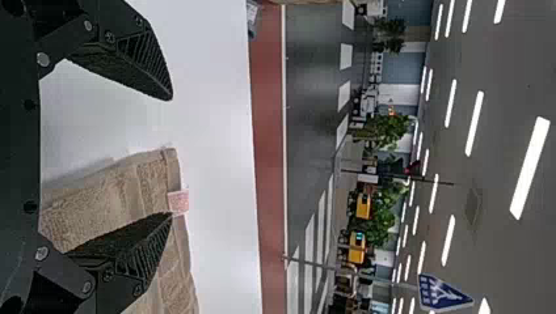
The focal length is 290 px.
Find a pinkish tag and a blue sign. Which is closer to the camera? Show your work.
Pinkish tag: at (178, 198), depth ≈ 27.9 cm
Blue sign: at (442, 298), depth ≈ 280.3 cm
Compare the depths: 27.9 < 280.3
Closer: pinkish tag
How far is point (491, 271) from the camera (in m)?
4.060
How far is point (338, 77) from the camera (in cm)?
614.0
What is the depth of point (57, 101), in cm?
18.1
